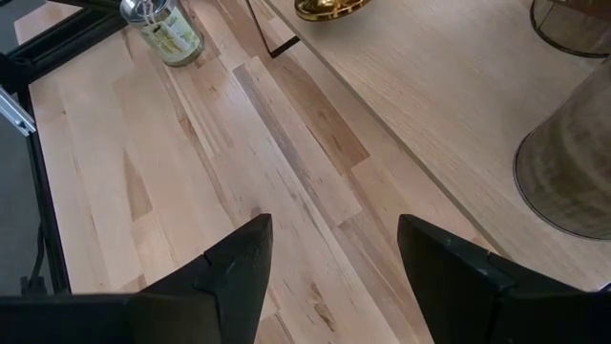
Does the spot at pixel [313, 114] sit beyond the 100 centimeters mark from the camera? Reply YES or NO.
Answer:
NO
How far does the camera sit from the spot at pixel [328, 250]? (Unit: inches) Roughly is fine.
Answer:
It's about 14 inches away.
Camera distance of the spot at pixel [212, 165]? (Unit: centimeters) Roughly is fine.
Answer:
It's about 41 centimeters away.
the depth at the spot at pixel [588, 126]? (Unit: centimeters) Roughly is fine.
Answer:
13 centimeters.
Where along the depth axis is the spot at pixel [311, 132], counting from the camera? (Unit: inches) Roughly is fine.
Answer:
16 inches from the camera.
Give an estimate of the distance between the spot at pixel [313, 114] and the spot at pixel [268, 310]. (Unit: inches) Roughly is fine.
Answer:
Just about 10 inches.
